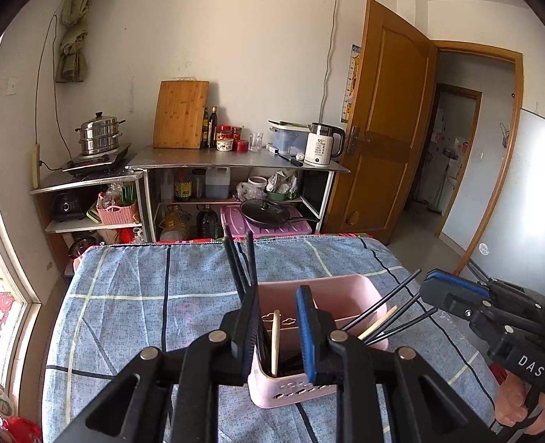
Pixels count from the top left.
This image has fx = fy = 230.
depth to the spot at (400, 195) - 5.5 ft
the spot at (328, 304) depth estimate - 0.8 ft
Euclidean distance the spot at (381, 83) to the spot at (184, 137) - 4.2 ft
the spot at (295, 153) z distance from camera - 4.4 ft
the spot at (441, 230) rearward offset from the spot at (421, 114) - 3.3 ft
